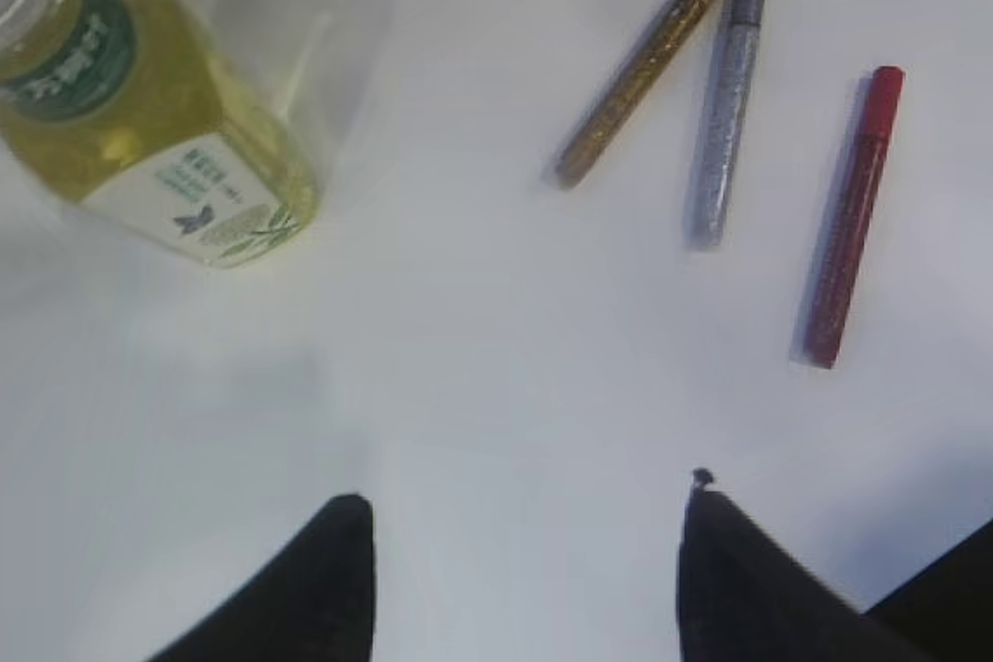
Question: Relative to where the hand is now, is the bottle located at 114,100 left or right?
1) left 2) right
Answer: 1) left

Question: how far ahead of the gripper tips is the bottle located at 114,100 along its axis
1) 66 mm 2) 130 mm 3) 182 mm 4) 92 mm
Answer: 2) 130 mm

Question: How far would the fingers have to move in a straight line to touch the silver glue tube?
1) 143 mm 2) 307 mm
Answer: 2) 307 mm

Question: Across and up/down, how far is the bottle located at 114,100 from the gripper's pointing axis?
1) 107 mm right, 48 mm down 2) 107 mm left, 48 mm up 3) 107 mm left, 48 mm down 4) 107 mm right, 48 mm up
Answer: 2) 107 mm left, 48 mm up

